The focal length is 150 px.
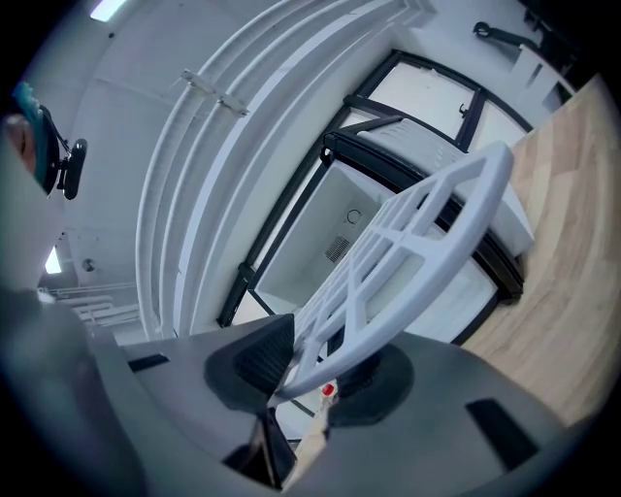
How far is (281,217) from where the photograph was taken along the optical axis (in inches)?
45.75

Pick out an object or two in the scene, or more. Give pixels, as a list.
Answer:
- shelf (427, 261)

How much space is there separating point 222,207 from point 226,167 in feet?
0.977

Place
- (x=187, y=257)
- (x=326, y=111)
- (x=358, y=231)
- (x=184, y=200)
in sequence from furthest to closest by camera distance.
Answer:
(x=187, y=257) → (x=326, y=111) → (x=184, y=200) → (x=358, y=231)

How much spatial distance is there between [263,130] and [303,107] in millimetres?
311

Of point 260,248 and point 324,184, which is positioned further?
point 260,248

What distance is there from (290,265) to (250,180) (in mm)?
724

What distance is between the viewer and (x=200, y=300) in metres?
1.197

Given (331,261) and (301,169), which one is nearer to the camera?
(331,261)

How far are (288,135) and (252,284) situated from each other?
2.870 ft

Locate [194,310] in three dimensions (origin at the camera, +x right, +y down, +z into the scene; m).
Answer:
(-1.266, 0.734, 1.268)

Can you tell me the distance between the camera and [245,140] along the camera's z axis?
0.798m

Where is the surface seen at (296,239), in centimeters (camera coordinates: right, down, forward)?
(-3.4, -0.9, 35.3)

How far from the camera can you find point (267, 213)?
1.122 meters

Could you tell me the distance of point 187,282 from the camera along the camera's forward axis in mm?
1101

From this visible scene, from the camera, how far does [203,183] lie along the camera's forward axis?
0.744 meters

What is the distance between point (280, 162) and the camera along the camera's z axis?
0.885 metres

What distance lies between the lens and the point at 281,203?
3.647 ft
